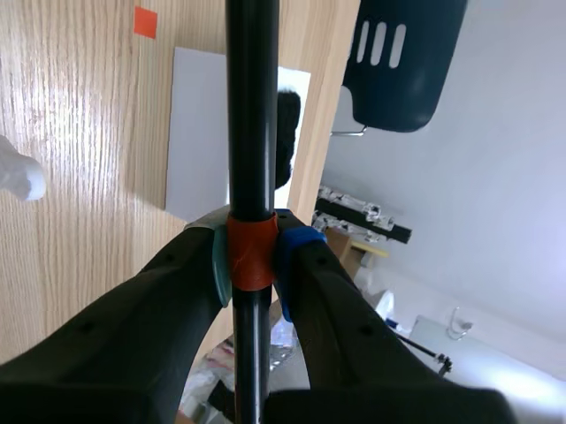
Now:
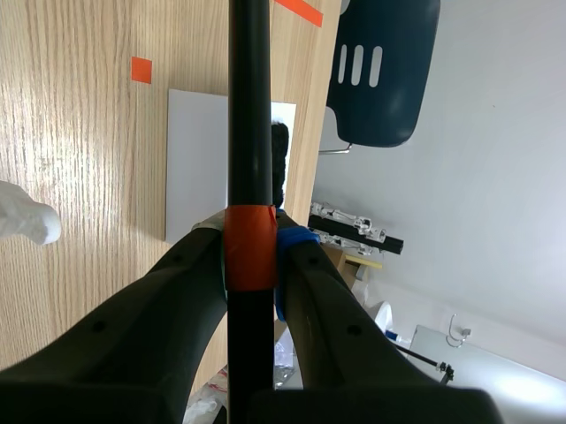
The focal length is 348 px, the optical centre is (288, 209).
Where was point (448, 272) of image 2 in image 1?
[455, 265]
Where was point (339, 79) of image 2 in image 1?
[358, 57]
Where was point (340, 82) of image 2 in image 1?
[358, 61]
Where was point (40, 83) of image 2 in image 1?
[31, 25]
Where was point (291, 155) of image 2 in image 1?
[302, 130]
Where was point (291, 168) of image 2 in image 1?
[302, 144]
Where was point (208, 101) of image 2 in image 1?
[217, 62]
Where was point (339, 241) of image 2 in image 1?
[346, 226]
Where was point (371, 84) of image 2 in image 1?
[392, 65]
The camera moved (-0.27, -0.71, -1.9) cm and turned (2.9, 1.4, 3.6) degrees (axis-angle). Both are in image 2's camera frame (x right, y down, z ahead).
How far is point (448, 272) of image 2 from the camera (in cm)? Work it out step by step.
In image 1: (455, 265)
Lens distortion: small
Without the rotation = (455, 265) rotated by (-2.9, -1.4, -3.6) degrees = (450, 272)
Shift in x = 450 - 448 = 2 px, too small to triangulate
Depth by eye ≈ 212.8 cm
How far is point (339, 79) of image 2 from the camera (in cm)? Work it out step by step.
In image 1: (358, 57)
Lens distortion: small
Without the rotation = (358, 57) rotated by (-2.9, -1.4, -3.6) degrees = (339, 74)
Shift in y = 74 - 79 = -5 px, too small to triangulate
Depth by eye ≈ 105.5 cm
